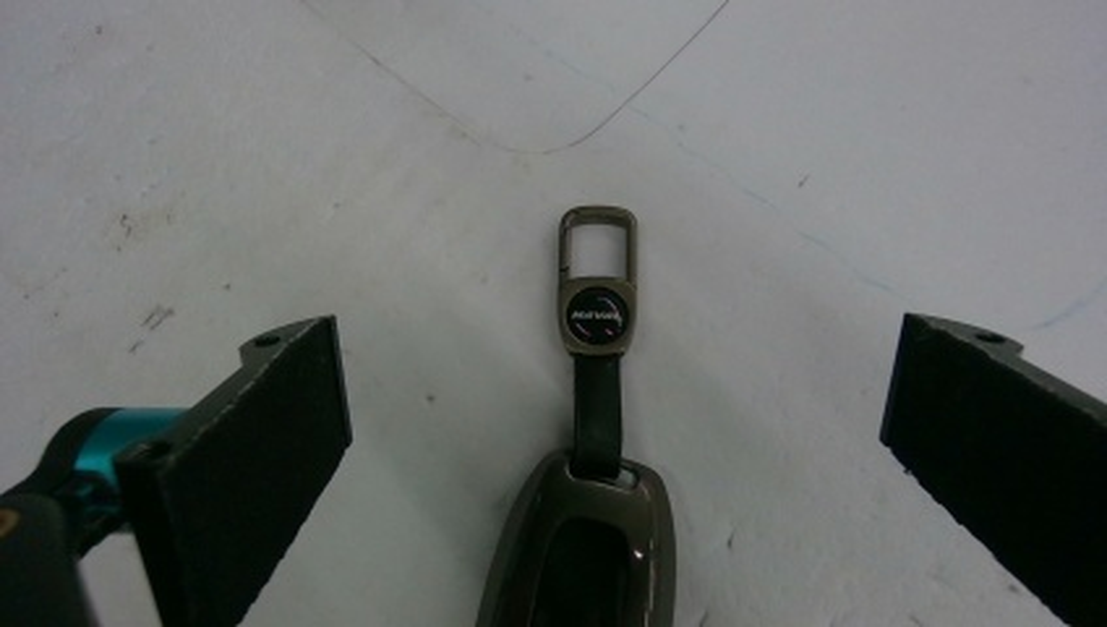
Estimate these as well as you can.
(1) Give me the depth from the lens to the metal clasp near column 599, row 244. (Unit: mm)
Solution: about 156 millimetres
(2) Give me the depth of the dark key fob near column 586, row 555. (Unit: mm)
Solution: about 120 millimetres
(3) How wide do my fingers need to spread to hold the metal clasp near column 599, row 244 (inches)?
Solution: about 0.8 inches
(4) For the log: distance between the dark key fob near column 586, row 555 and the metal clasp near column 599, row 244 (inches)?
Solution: about 3.1 inches
